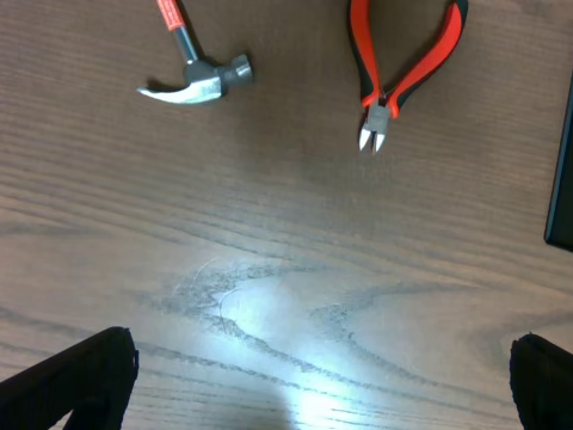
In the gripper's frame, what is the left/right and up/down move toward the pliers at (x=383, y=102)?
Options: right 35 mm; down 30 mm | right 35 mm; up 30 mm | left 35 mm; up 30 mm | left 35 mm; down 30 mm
right 35 mm; up 30 mm
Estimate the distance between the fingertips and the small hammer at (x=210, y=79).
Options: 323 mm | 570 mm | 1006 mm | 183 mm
183 mm
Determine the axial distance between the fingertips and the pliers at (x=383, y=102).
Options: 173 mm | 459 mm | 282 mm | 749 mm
173 mm
